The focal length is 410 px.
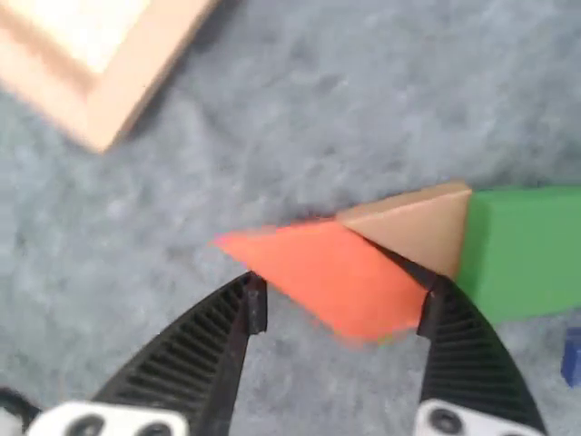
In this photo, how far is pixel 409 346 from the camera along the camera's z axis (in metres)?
0.137

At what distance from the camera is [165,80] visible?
3.92 inches

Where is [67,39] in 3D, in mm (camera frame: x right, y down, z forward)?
(-50, -40, 94)

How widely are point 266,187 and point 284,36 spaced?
0.125ft

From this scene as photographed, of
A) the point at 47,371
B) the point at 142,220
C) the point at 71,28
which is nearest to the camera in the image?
the point at 71,28

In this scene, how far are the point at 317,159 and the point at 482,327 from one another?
2.22 inches

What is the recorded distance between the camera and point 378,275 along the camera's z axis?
113 mm

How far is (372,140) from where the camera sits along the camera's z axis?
10.5 cm

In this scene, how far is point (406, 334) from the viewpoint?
0.135m

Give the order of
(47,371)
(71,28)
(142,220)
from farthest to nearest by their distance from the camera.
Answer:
(47,371), (142,220), (71,28)

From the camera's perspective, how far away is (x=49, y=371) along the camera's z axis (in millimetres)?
150

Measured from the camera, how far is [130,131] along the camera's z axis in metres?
0.106

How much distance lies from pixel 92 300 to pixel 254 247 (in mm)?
63

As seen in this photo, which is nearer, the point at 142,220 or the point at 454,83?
the point at 454,83

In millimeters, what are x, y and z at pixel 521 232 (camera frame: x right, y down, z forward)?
(57, 4, 100)

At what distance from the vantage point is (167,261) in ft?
0.409

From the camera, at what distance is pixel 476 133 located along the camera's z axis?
0.339 ft

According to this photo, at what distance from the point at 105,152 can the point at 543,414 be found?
0.561 feet

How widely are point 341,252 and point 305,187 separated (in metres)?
0.020

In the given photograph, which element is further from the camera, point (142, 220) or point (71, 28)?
point (142, 220)

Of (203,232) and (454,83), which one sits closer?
(454,83)

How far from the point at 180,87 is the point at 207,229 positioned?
0.040 m

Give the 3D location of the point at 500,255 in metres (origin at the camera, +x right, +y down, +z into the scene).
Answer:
(0.053, 0.010, 0.103)
